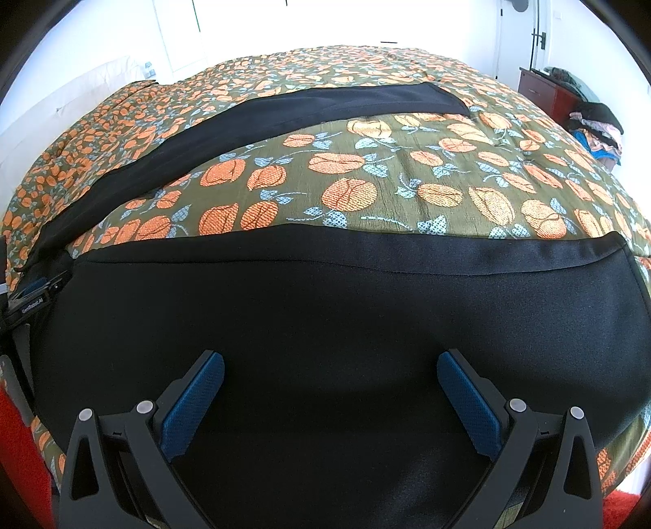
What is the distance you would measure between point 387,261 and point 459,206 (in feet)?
0.247

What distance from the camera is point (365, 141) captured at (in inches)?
8.64

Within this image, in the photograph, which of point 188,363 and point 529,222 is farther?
point 529,222

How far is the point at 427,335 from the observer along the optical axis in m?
0.109

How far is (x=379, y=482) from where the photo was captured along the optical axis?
0.076 meters

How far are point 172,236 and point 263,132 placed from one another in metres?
0.175

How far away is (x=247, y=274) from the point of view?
137 mm

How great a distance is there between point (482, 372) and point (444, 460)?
0.145ft

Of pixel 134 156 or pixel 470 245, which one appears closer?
pixel 470 245

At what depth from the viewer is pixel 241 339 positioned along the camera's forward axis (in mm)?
116

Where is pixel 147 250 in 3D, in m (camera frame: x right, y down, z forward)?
(-0.143, -0.021, 0.158)

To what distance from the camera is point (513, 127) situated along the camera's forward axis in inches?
9.66

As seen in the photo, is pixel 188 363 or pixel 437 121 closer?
pixel 188 363

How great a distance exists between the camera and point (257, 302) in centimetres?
12.7

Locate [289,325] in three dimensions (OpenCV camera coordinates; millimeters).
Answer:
(-19, 23, 118)

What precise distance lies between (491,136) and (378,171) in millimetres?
220

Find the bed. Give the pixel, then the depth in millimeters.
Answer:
(407,195), 163 millimeters

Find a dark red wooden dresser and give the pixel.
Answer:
(543, 92)

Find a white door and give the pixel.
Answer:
[517,36]

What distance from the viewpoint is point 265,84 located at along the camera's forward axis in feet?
1.303
